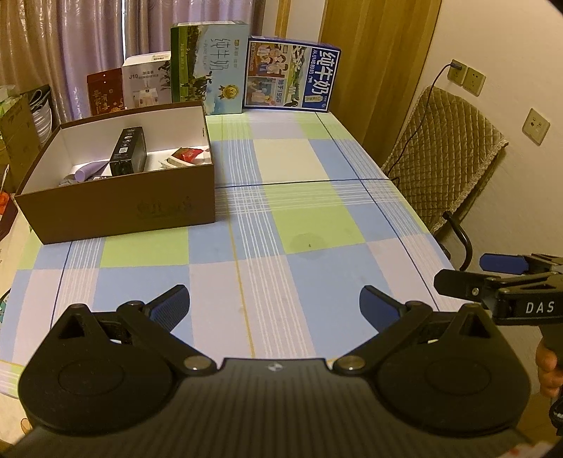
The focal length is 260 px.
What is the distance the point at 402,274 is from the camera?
401mm

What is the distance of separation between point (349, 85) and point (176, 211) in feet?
2.658

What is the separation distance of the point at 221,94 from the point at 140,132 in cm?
29.8

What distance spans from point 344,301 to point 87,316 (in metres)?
0.340

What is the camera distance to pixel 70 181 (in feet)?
1.355

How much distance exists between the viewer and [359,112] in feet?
3.169

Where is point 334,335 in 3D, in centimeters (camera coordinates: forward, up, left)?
(31.8, -14.8, -7.8)

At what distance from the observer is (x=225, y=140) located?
2.020 feet

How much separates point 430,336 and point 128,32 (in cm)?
168.8

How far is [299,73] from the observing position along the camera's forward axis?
70.0 cm

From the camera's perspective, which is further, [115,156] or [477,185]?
[477,185]

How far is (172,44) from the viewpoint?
0.514 meters

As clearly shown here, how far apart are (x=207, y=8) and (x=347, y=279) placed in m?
1.550

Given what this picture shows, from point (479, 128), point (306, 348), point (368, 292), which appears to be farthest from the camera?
point (479, 128)

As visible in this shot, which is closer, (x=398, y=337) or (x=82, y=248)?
(x=398, y=337)

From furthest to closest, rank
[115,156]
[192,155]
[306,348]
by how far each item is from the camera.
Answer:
[192,155]
[115,156]
[306,348]

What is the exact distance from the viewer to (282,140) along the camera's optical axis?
25.44 inches

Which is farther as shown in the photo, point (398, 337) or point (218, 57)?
point (218, 57)

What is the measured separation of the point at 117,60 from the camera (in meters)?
1.124

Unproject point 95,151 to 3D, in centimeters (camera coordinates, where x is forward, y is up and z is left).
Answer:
(48.8, 16.6, 41.5)

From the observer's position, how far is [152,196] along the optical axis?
352 mm

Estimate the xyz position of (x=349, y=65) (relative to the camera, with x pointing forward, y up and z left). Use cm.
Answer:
(79.9, 57.0, -27.0)

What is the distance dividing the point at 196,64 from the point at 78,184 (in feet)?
1.530
